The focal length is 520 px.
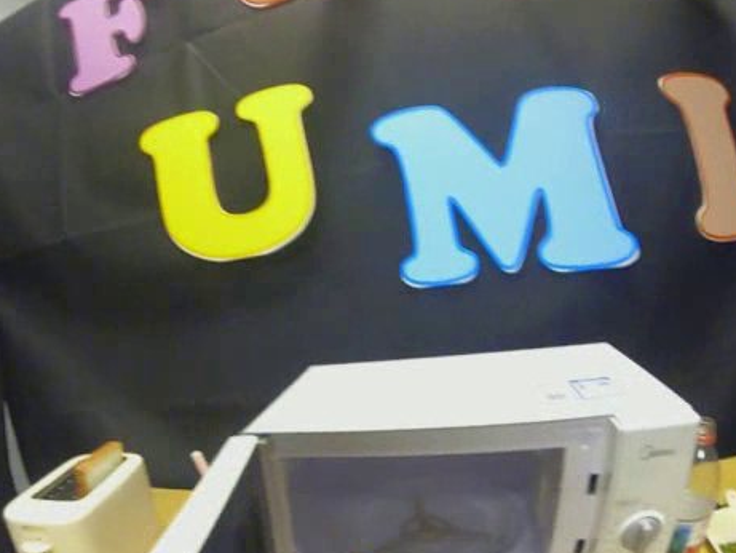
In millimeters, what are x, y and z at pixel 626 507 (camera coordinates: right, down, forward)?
(229, 192, 354)

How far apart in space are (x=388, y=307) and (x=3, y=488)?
85.3 cm

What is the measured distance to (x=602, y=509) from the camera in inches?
14.53

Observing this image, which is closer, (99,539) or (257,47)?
(99,539)

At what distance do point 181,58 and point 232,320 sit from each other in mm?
566

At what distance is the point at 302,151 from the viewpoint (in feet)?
2.66

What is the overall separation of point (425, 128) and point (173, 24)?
0.53 metres

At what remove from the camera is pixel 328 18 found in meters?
0.80

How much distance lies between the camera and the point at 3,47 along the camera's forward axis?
913mm

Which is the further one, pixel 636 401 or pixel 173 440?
pixel 173 440

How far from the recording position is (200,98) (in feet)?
2.78

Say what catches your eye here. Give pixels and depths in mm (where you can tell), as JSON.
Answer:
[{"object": "white boxy microwave oven", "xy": [498, 477]}, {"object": "clear bottle", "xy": [685, 523]}, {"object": "cream-coloured toaster", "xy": [83, 523], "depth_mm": 424}, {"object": "round glass turntable", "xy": [443, 547]}]

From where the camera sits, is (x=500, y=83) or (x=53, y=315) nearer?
(x=500, y=83)

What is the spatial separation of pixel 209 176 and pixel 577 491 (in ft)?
2.44

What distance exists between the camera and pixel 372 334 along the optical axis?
0.79 metres

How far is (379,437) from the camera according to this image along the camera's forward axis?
403 mm

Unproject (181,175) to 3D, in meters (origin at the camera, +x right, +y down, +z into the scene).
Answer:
(-0.307, -0.209, 0.849)

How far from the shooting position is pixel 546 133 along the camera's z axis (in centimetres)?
73.1
